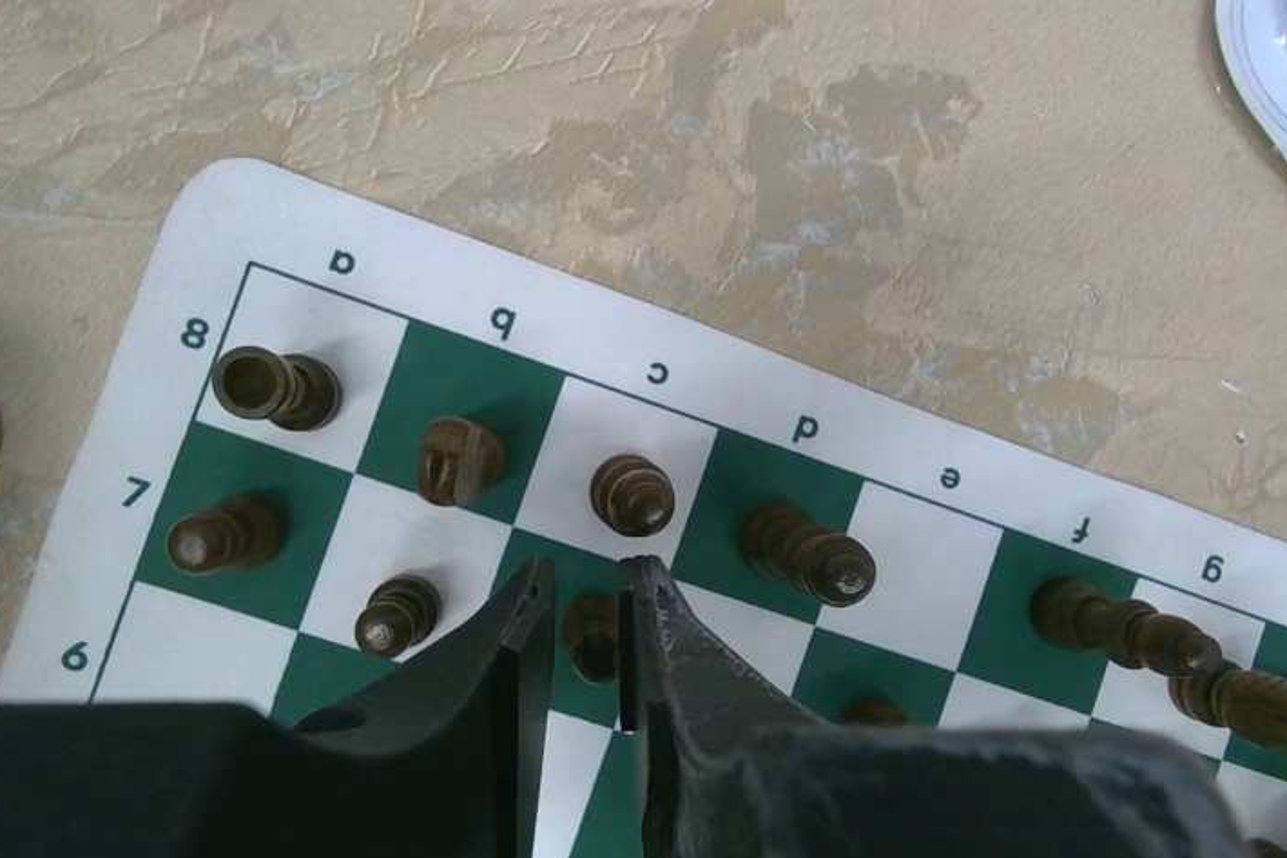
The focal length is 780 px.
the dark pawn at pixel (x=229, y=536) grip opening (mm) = 13
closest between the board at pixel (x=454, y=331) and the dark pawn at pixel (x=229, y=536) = dark pawn
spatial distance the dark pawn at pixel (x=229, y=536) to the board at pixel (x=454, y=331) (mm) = 63
